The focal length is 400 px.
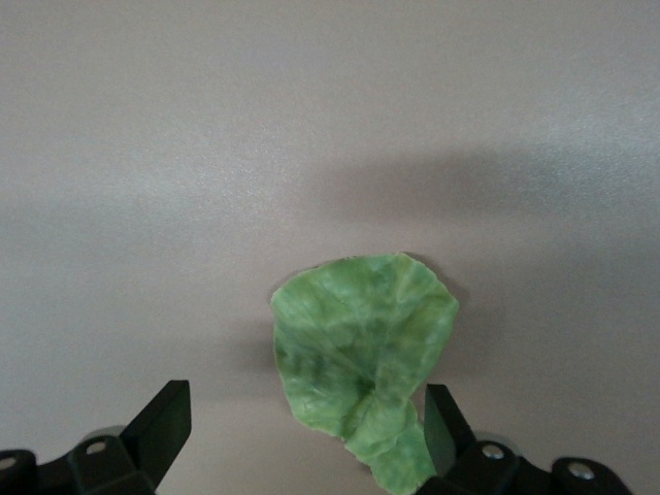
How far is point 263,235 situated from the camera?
20.5 centimetres

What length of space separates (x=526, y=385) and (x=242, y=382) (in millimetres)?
151

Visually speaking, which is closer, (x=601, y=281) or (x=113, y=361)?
(x=601, y=281)

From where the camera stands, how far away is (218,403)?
8.74 inches

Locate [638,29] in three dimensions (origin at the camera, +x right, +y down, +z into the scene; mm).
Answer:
(136, -99, 177)

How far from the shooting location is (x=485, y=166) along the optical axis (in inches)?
7.54

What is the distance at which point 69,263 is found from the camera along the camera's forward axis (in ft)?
0.703

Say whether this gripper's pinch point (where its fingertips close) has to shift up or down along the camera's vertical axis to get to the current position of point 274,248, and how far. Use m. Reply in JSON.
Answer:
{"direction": "up", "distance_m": 0.064}

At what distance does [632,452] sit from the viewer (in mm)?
210

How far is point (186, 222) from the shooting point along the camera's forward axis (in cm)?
20.6

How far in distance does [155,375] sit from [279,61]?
0.179 m

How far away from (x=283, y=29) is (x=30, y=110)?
0.136 meters

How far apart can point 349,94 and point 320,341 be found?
124 mm

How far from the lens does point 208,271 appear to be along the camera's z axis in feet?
0.689

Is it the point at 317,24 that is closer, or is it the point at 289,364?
the point at 317,24

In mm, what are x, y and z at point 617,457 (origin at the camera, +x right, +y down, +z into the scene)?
(151, 109, 211)

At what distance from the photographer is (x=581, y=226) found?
0.193 metres

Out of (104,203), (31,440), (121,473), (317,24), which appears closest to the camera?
(121,473)

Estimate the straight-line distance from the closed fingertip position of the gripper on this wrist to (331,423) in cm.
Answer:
6.0

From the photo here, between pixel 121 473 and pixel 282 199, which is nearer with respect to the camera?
pixel 121 473

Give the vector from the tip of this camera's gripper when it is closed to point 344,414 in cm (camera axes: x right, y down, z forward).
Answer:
(1.7, 2.5, 5.0)

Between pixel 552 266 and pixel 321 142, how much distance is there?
0.130 m

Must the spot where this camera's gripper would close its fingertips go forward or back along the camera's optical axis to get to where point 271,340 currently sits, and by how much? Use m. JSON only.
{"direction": "forward", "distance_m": 0.050}

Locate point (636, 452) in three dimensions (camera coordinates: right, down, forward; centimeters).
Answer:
(16.0, 10.6, 21.0)

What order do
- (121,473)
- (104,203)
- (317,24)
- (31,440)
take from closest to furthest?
1. (121,473)
2. (317,24)
3. (104,203)
4. (31,440)

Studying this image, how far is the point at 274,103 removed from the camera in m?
0.193

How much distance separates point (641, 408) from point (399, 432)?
126 millimetres
